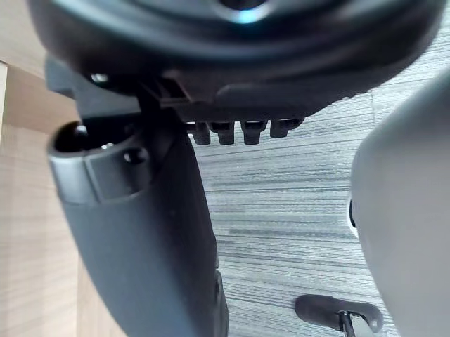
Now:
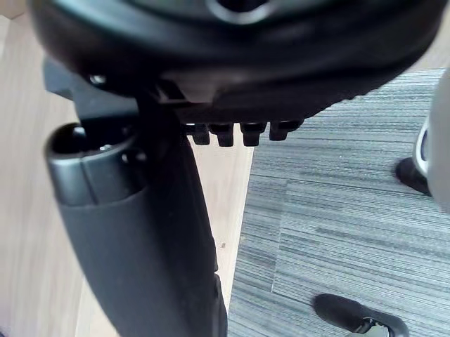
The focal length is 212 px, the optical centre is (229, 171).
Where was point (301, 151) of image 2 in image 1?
[210, 165]
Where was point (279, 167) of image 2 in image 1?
hidden
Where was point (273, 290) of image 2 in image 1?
hidden
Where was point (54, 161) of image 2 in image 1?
on the gripper
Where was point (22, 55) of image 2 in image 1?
out of view
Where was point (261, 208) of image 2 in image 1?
hidden
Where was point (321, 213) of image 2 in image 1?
[231, 216]
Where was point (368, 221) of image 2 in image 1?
[265, 216]
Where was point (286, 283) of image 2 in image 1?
hidden
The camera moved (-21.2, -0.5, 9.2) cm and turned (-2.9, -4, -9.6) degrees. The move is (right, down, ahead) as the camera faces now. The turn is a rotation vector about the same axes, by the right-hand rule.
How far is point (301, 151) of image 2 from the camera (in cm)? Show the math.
In image 1: (210, 165)
Lens distortion: small
Corrected for the turn = (210, 165) rotated by (2.9, 4, 9.6) degrees = (227, 152)
Shift in x = 227 - 301 = -74 px
Pixels from centre = 227 - 229 = -2 px
Depth = (focal length × move right - pixels from centre × move ahead) / shift = (212 × (-21.2) - (-2) × 9.2) / (-74) = (-4494.4 - (-18.4)) / (-74) = -4476 / (-74) = 60.5 cm
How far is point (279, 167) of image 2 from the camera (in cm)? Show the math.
In image 1: hidden, so can't triangulate
Estimated depth ≈ 62.2 cm
